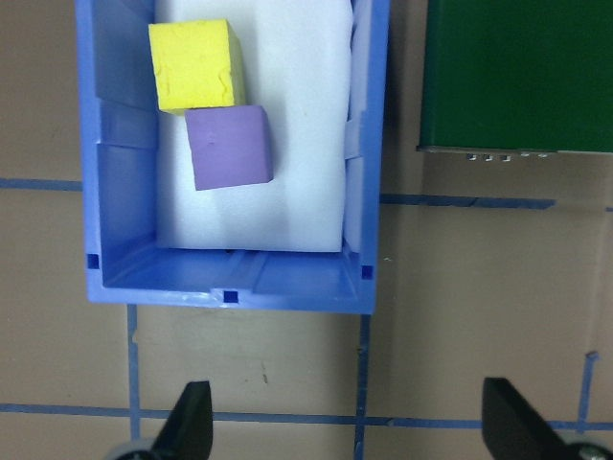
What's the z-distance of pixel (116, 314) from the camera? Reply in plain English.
Maybe 0.423 m.
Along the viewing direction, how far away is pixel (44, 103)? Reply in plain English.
That's 0.378 m.
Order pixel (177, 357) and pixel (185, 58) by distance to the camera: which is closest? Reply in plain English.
Going with pixel (185, 58).
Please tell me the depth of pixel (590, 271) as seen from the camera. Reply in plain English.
Approximately 0.419 m.
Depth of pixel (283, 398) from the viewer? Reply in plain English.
Its depth is about 0.445 m.
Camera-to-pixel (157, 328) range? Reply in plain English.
The depth is 0.426 m.
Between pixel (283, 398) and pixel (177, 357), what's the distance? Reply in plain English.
roughly 0.112 m
